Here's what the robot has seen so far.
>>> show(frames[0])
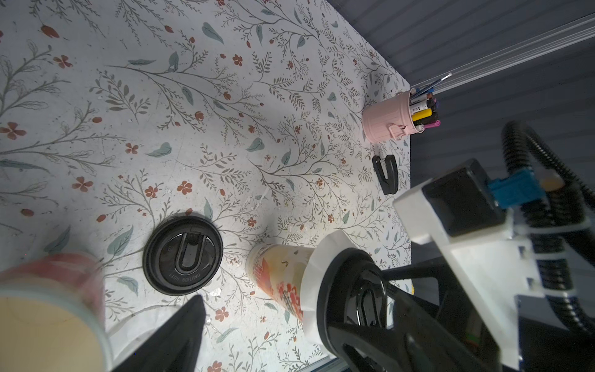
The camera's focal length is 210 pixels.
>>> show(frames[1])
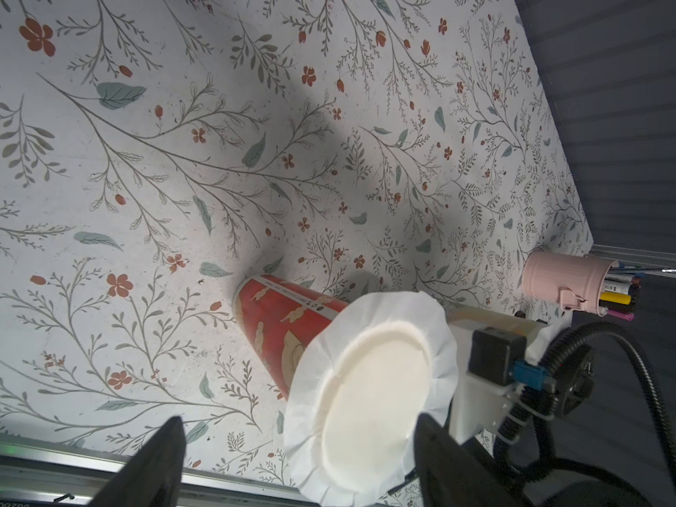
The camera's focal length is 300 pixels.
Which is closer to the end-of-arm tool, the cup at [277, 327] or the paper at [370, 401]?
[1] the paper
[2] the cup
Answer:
[1]
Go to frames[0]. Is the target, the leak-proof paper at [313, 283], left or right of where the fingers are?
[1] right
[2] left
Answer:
[1]
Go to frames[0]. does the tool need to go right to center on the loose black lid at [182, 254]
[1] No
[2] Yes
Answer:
[1]
